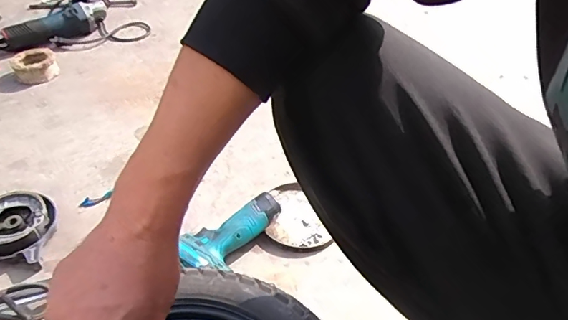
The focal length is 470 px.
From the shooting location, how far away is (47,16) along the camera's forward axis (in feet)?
3.99

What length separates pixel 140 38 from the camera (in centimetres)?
127.0

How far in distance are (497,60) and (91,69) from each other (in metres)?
0.99

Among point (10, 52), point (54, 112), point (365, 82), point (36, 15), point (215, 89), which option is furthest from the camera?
point (36, 15)

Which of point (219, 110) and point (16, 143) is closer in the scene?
point (219, 110)

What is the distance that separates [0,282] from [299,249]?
17.54 inches

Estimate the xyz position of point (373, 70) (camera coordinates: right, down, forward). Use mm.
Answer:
(67, -66, 350)

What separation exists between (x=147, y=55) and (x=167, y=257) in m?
0.99

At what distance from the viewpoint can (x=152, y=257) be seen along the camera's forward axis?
0.991 ft

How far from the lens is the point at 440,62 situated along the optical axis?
1.233 feet

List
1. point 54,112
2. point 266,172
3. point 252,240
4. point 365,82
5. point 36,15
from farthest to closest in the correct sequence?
point 36,15, point 54,112, point 266,172, point 252,240, point 365,82

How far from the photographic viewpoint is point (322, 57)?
34.5 cm

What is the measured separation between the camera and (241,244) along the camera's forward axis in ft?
2.35

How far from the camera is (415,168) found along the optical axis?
0.35m

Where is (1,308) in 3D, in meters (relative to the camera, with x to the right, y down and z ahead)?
(-0.391, 0.206, 0.638)

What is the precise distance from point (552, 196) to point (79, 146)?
2.668ft

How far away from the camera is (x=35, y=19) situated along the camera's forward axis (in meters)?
1.21

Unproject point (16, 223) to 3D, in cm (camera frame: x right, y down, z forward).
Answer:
(-41.9, 10.0, 72.9)

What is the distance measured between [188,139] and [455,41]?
100.2cm

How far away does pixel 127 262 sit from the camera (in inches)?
11.71

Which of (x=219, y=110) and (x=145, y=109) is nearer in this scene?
(x=219, y=110)

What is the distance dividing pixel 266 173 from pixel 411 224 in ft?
1.71

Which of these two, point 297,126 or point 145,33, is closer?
point 297,126
